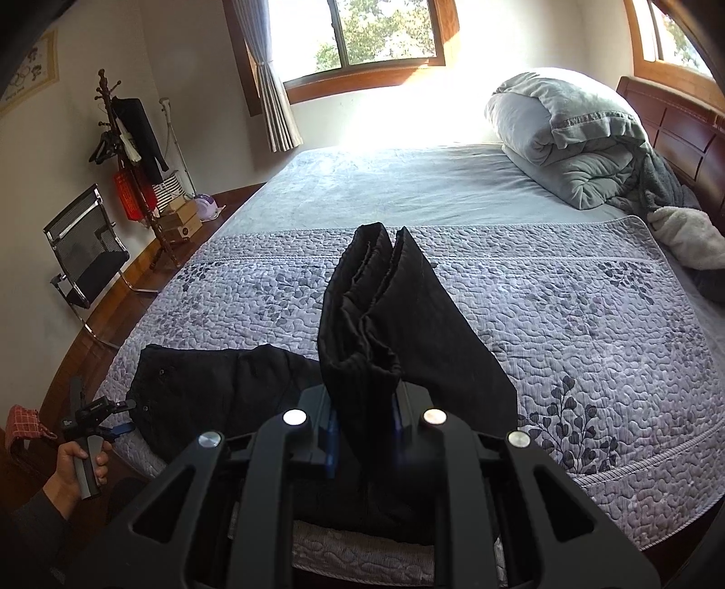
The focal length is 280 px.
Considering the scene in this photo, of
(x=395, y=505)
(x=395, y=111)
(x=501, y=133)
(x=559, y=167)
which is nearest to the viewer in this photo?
(x=395, y=505)

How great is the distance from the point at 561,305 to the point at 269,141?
2136 mm

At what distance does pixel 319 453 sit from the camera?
0.217 ft

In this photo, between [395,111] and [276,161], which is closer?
[395,111]

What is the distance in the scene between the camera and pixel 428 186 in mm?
929

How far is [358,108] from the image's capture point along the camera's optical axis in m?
1.683

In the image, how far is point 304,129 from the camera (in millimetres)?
1851

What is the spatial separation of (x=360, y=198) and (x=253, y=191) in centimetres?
184.7

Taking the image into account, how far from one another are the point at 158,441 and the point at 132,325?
5.293 feet

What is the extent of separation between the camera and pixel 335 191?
1020 mm

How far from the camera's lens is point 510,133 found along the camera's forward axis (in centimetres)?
85.0

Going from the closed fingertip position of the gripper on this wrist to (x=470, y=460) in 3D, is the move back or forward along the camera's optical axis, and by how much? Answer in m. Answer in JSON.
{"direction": "back", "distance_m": 0.073}

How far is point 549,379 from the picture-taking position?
13.56 inches

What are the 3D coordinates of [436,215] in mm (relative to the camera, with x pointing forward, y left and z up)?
(772, -212, 239)

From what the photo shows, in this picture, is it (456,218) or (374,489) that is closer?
(374,489)

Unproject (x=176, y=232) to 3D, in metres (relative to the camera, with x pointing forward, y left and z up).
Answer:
(2.005, 1.662, 0.575)

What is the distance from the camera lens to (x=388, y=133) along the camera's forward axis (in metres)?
1.776

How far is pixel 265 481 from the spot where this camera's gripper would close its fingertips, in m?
0.082

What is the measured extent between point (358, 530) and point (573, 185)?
1035 millimetres

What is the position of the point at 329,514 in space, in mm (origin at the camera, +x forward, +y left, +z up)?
(268, 43, -272)

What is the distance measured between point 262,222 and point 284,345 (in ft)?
1.942

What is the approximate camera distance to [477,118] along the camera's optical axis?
61.16 inches

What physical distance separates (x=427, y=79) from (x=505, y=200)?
1364 mm

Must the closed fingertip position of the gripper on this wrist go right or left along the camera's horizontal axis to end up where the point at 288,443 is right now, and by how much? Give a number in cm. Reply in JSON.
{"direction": "left", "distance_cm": 2.2}

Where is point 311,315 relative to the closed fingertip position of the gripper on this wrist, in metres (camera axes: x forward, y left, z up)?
(0.415, 0.107, 0.000)

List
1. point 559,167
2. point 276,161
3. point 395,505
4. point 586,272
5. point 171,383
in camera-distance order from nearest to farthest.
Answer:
point 395,505, point 171,383, point 586,272, point 559,167, point 276,161

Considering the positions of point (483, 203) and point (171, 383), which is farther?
point (483, 203)
